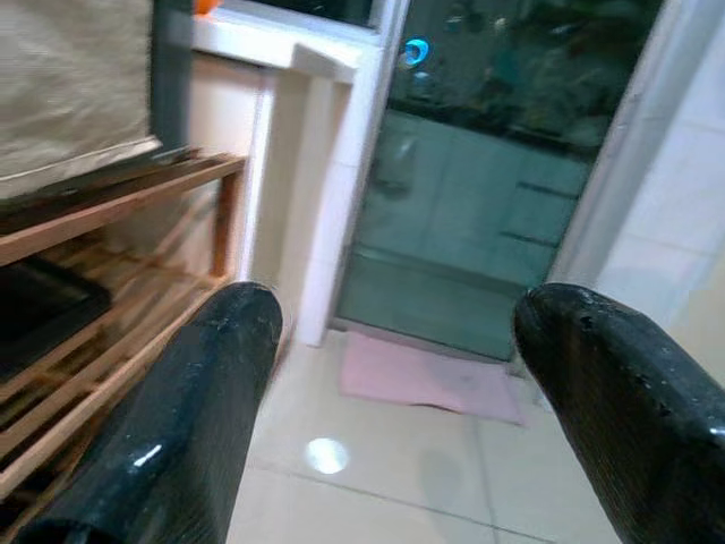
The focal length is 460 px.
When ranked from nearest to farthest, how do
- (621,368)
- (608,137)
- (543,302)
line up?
(621,368) < (543,302) < (608,137)

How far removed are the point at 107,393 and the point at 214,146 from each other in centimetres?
38.1

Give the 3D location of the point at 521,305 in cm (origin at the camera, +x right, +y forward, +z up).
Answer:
(3.5, 9.8, -0.9)

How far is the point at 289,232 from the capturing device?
0.910 m

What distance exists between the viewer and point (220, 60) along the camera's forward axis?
634mm

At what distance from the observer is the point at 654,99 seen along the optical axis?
1.060 meters

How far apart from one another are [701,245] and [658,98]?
0.356m

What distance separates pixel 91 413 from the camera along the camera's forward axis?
1.439 feet

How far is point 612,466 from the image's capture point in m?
0.071

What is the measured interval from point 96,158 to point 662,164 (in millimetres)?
1099

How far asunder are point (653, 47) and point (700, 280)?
0.558 metres

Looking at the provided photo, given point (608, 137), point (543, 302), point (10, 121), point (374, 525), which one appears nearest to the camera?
point (543, 302)

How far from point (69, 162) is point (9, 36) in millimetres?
84

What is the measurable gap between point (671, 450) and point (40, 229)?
1.166 ft

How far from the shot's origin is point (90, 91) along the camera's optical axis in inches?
12.76

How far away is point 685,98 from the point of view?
3.119ft

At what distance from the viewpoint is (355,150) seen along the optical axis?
1.134 metres

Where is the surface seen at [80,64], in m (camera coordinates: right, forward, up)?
(-0.192, 0.310, 0.136)

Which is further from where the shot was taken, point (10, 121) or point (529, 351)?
point (10, 121)

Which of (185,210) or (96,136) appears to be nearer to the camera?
(96,136)

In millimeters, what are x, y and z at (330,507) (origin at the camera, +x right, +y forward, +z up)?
(-59, 883, -482)

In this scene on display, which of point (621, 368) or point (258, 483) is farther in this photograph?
point (258, 483)

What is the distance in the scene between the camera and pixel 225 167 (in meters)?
0.606
